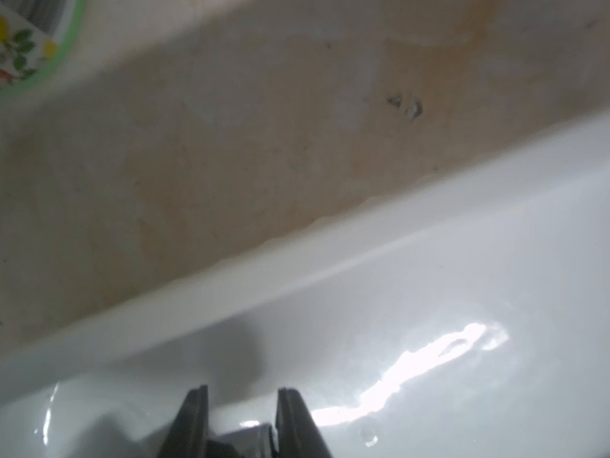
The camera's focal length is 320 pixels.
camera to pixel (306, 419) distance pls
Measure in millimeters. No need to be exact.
approximately 82 mm
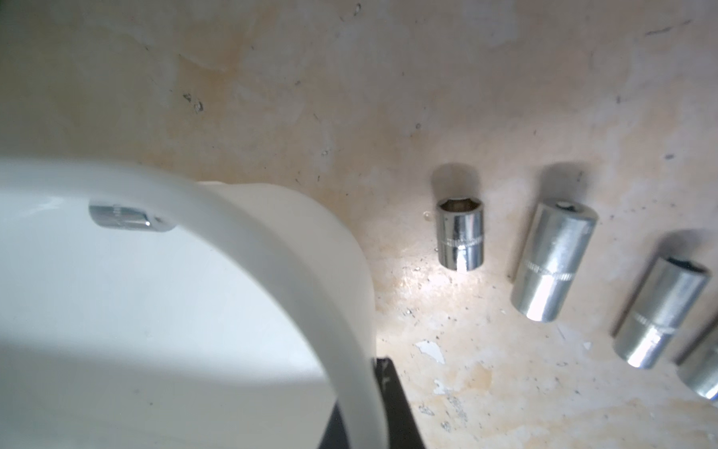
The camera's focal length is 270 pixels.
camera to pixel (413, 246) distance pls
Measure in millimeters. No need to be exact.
approximately 135 mm
